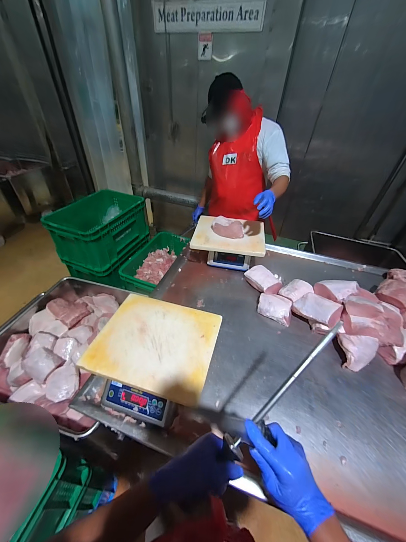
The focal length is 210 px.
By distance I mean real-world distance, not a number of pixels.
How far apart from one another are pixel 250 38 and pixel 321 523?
8.529ft

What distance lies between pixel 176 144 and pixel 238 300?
79.54 inches

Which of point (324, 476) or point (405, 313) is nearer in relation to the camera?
point (324, 476)

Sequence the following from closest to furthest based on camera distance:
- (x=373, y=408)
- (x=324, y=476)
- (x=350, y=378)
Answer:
(x=324, y=476) → (x=373, y=408) → (x=350, y=378)

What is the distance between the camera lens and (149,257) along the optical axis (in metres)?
1.478

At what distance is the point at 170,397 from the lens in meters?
0.576

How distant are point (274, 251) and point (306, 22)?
206.9 centimetres

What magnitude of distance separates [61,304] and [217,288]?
34.30 inches

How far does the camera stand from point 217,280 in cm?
112.3

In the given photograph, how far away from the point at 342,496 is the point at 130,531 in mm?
563

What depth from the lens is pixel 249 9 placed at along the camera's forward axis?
158.0 centimetres

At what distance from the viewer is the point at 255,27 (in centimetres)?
162.8

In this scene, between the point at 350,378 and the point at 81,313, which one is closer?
the point at 350,378

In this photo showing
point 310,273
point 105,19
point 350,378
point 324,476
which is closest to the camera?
point 324,476

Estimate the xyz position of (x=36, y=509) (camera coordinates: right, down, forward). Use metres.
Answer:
(-0.449, 0.642, 0.573)

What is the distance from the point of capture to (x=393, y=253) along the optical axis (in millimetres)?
1743

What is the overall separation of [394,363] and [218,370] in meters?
0.664

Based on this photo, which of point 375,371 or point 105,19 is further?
point 105,19

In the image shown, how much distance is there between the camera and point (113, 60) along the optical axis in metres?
1.787

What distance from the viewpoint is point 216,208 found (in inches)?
57.37

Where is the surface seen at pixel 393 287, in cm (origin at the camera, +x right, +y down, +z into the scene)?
(88.3, 7.7, 98.4)

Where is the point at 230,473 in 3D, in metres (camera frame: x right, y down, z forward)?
(0.045, 0.328, 0.345)

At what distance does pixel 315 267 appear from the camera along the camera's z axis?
4.174 ft
